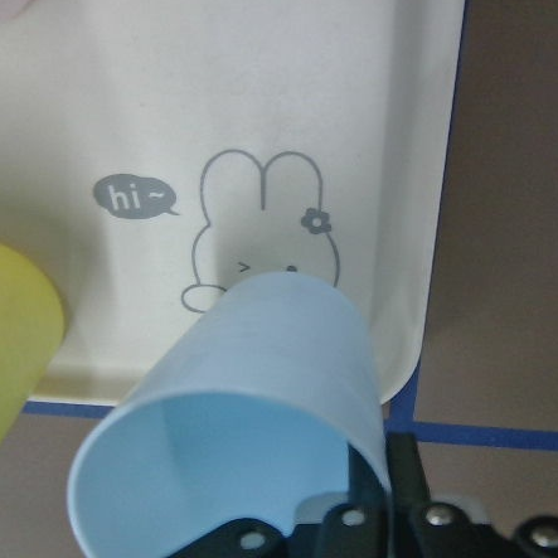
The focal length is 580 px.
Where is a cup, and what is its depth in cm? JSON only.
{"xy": [242, 425], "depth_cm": 18.7}
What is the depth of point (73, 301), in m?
0.217
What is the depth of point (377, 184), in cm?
19.8
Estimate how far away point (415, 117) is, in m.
0.187
